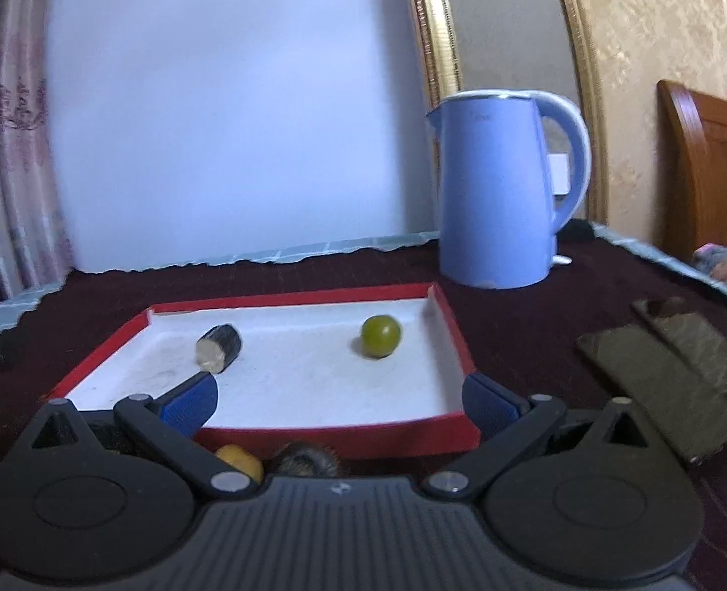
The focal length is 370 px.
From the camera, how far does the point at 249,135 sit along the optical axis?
83.9 centimetres

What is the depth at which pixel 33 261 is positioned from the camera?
0.868 metres

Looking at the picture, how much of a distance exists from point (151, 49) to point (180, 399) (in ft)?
3.645

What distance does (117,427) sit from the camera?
0.242 feet

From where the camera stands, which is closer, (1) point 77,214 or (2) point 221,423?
(2) point 221,423

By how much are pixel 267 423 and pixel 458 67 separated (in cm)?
74.3

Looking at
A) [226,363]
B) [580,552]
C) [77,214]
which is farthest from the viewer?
[77,214]

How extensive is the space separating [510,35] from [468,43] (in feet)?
0.332

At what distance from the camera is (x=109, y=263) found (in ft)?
3.308

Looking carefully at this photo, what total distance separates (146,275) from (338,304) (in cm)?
46.0

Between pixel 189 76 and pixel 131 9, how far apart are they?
367 mm

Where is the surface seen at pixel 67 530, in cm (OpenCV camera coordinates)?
(-4.4, 3.6, 3.4)

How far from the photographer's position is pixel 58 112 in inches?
32.11

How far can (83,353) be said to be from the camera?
1.142 feet

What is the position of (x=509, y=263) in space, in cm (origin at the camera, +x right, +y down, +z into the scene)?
(17.1, -3.6, 41.0)

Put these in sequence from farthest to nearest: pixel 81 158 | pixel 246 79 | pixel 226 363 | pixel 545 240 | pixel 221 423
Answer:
pixel 81 158
pixel 246 79
pixel 545 240
pixel 226 363
pixel 221 423

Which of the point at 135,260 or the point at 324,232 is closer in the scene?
the point at 324,232

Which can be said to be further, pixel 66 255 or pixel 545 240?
pixel 66 255

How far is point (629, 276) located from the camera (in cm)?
39.5

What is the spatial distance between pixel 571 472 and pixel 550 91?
0.840m

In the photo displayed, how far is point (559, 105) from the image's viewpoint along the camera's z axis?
35.0 cm

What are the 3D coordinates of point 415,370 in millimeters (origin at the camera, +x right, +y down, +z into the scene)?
(41, 58, 285)

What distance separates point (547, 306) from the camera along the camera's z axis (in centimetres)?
35.6
